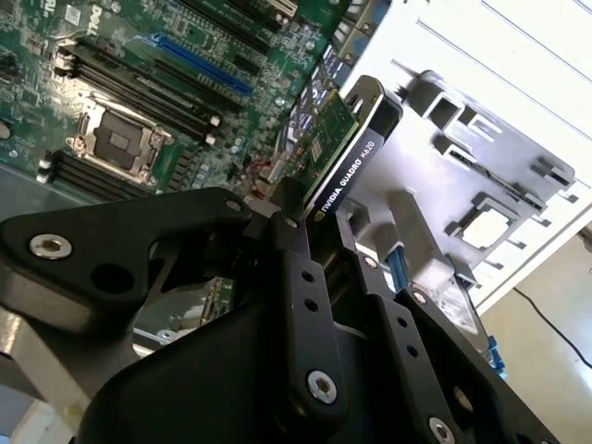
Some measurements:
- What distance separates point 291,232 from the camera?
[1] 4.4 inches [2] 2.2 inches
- [1] 4.4 inches
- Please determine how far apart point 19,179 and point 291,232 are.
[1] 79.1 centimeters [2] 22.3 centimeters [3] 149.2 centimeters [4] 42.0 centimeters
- [4] 42.0 centimeters
